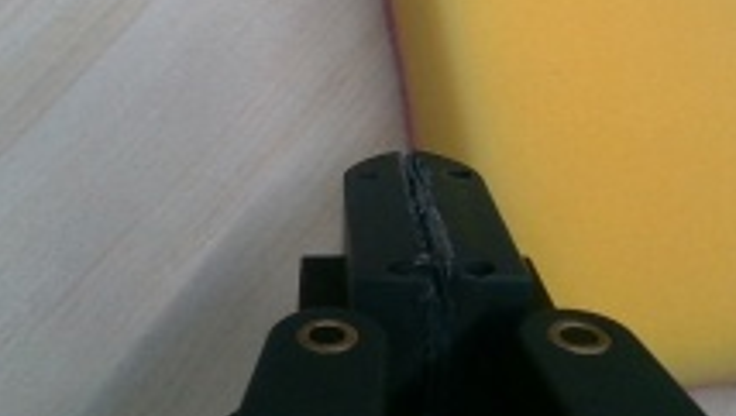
Q1. In this picture, how far from the camera is the yellow sponge @ (648, 63)? A rough figure will do.
A1. Approximately 0.12 meters

Q2. What's the range from the camera to point (693, 170)? A rough figure will do.
A2. Approximately 0.12 meters

Q3. Point (139, 104) is less than 0.29 meters from camera, true? Return a boolean.
A3. True

Q4. If you measured straight from the yellow sponge @ (648, 63) to point (693, 170) with a ruler, what would you get? A rough figure will do.
A4. Approximately 0.02 meters

Q5. From the camera, how far is point (283, 256)? A rough figure will do.
A5. Approximately 0.13 meters

Q6. How far into the scene is point (232, 252), counting from the camera? A rough figure will do.
A6. Approximately 0.13 meters

Q7. the camera and point (665, 221) less than 0.083 meters apart? Return a boolean.
A7. False

